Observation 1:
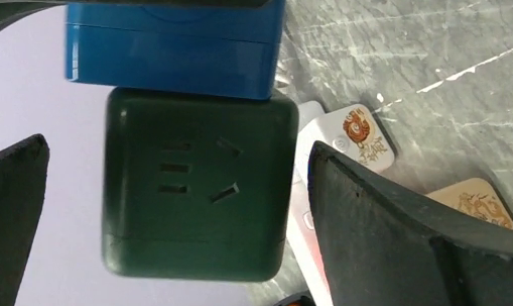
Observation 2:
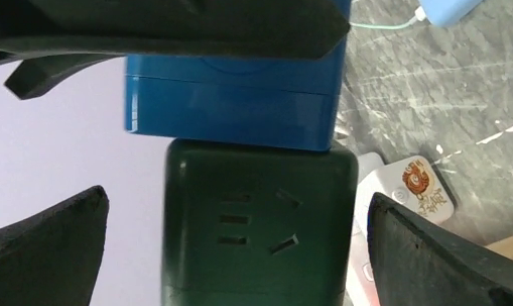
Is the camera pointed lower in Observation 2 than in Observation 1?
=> no
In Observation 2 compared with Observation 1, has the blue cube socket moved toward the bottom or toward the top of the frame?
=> toward the bottom
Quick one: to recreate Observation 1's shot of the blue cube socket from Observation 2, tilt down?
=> yes
